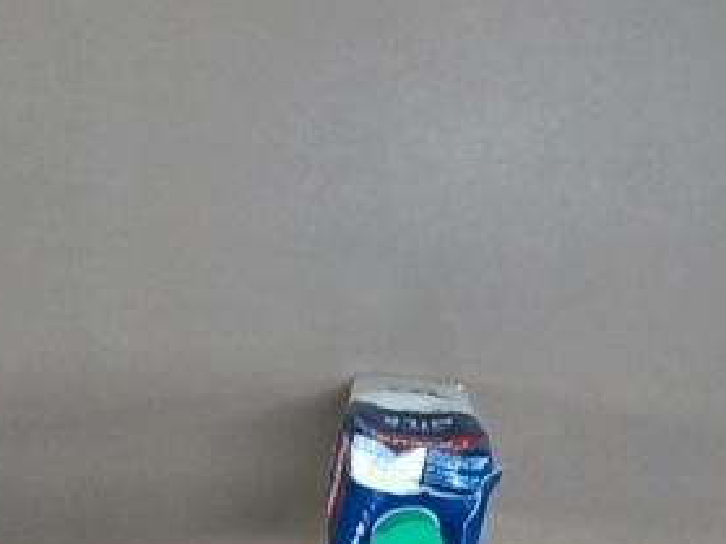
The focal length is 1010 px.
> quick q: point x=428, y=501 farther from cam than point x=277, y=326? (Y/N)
N.
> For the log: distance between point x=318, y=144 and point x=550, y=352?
0.200 m.
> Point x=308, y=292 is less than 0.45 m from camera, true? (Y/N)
N.
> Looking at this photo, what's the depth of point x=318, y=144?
0.645 m.
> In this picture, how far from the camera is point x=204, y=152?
0.643 m.
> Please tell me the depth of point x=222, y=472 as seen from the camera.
0.650 m.
